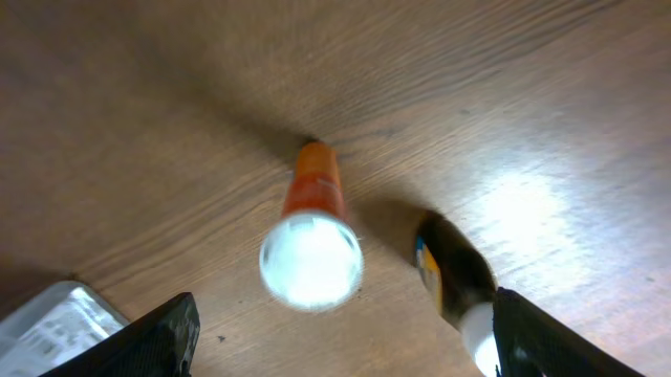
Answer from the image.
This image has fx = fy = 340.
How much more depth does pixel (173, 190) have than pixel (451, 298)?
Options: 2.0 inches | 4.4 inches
2.0 inches

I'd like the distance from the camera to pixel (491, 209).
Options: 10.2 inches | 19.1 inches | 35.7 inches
10.2 inches

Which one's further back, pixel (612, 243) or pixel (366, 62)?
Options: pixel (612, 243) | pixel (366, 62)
pixel (612, 243)

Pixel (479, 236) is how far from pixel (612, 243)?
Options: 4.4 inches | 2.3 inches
4.4 inches

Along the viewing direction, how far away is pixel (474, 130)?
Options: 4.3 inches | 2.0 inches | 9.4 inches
9.4 inches

